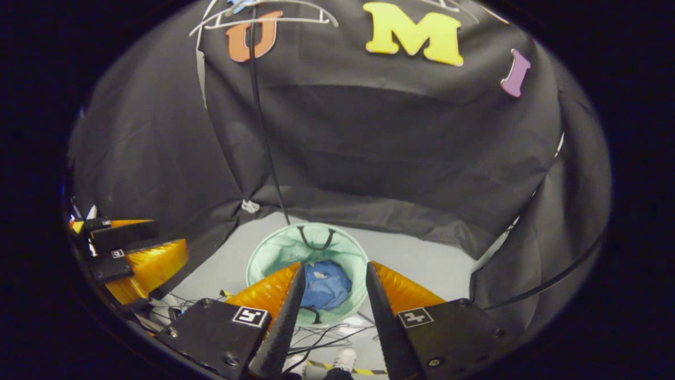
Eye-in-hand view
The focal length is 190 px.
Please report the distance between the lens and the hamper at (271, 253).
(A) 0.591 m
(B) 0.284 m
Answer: A
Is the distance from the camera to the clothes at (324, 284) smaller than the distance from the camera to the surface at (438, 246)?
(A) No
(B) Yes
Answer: B
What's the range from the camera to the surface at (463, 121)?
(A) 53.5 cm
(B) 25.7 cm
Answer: A
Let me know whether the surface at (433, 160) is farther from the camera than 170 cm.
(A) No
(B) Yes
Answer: A
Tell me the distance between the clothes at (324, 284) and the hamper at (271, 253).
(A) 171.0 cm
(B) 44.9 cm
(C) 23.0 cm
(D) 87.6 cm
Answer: C
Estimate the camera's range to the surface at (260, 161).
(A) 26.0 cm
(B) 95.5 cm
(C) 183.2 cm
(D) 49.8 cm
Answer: B
